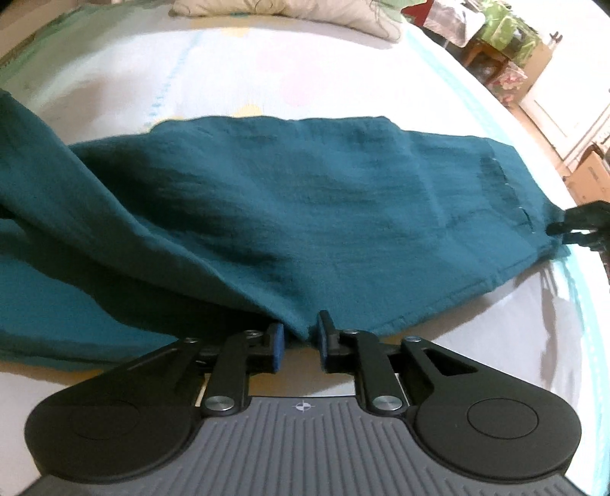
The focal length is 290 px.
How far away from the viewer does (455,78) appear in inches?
20.30

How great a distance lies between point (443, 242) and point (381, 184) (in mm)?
67

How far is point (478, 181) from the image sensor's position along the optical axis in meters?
0.271

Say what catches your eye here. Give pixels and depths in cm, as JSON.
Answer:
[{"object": "teal pants", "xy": [305, 213], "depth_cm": 18.0}]

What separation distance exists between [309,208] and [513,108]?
7.409 feet

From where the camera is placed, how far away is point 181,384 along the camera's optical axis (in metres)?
0.069

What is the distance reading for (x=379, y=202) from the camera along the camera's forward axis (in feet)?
0.664

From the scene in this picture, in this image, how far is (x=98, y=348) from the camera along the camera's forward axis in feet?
0.413

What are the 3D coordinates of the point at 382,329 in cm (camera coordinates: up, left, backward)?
(-4.1, -4.7, -16.3)

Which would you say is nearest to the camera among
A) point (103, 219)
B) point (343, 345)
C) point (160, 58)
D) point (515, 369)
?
point (343, 345)

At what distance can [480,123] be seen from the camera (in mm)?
418

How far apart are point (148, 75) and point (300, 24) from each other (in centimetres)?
38.3

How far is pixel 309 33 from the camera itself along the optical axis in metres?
0.444

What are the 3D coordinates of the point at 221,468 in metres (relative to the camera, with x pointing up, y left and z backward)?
(-0.039, 0.015, -0.042)

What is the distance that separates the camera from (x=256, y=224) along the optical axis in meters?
0.156

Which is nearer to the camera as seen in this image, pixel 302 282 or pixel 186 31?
pixel 302 282

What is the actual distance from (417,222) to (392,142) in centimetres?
8.8

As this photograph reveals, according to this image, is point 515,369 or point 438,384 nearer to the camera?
point 438,384
